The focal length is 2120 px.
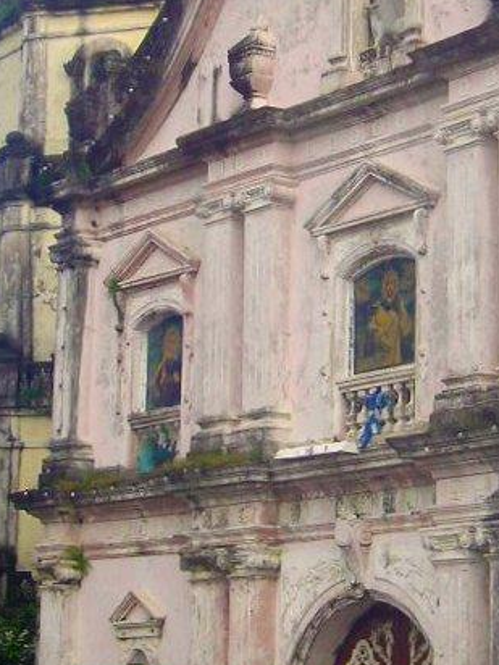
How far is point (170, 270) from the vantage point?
85.0ft

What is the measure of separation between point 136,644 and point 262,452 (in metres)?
3.72

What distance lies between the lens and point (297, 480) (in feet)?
73.9

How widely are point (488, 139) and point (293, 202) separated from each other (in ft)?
12.3

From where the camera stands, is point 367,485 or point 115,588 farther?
point 115,588

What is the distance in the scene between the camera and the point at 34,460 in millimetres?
37895

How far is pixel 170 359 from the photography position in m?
26.1

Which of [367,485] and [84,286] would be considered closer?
[367,485]

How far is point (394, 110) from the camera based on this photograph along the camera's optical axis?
22330mm

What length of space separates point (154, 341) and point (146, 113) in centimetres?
290

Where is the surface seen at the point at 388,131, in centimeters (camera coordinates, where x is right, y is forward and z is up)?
(147, 2241, 213)

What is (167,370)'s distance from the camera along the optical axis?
85.7 feet

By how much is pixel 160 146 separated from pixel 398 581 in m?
7.78

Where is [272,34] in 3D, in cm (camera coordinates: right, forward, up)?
(26, 2477, 349)

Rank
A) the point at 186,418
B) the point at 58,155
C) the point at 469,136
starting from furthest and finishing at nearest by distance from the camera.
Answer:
the point at 58,155 → the point at 186,418 → the point at 469,136

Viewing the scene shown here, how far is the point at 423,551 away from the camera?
20894 millimetres

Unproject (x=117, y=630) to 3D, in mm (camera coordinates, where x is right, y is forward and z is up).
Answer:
(-1586, 25897, -3580)

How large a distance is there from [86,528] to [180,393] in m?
2.36

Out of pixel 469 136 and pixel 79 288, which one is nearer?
pixel 469 136

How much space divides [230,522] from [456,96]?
5509mm

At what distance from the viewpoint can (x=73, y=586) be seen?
2674cm

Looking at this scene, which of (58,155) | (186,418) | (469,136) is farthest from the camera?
(58,155)

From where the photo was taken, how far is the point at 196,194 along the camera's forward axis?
2565 cm
